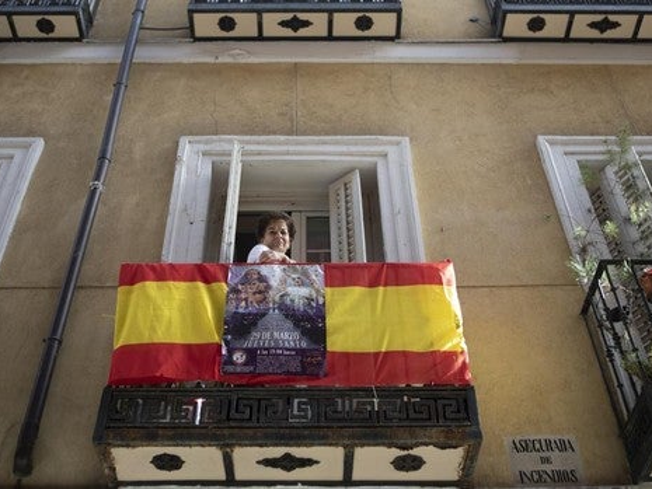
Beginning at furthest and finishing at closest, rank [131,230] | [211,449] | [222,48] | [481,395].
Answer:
[222,48], [131,230], [481,395], [211,449]

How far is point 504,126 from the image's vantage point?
331 inches

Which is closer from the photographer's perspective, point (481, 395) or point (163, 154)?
point (481, 395)

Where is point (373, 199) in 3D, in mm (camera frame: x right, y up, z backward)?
(475, 447, -8131)

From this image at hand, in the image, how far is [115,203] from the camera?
298 inches

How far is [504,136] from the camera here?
831cm

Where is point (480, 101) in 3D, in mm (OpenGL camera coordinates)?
(1642, 1524, -8699)

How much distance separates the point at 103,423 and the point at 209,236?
279 cm

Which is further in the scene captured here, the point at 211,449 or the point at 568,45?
the point at 568,45

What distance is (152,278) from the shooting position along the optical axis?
19.0 ft

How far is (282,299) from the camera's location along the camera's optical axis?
18.7 feet

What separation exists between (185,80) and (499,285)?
419cm

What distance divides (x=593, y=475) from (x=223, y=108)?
16.8 feet

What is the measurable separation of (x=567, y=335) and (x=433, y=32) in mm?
4471

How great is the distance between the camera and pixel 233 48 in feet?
30.3

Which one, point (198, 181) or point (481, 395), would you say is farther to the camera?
point (198, 181)

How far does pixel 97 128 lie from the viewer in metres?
8.35

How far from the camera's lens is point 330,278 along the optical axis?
5.86 meters

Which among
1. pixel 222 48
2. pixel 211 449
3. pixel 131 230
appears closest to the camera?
pixel 211 449

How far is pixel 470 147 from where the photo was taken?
322 inches

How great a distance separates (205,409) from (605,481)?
2.79 meters

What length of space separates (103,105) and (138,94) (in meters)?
0.39

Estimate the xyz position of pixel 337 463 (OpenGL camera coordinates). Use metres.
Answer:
(0.07, -1.43, -5.34)
